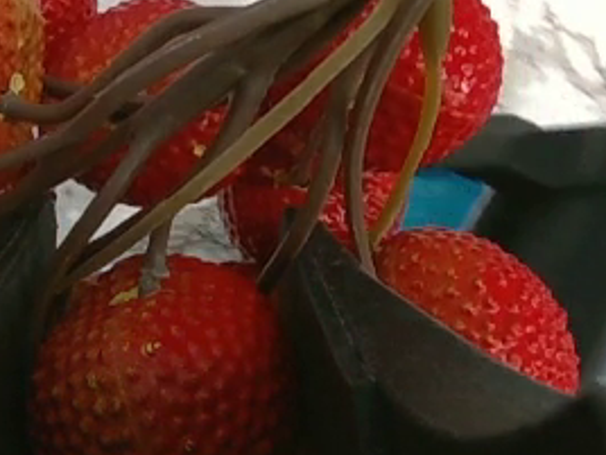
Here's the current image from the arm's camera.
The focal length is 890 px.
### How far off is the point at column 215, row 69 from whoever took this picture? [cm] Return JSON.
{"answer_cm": 11.2}

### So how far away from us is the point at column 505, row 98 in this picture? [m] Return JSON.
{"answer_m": 0.602}

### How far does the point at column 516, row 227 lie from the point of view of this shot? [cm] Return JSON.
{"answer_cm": 36.3}

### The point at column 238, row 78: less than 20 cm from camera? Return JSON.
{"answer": true}

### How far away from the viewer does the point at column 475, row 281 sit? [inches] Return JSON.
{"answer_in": 5.3}

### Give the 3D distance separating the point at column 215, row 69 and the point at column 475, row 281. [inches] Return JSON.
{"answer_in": 2.0}

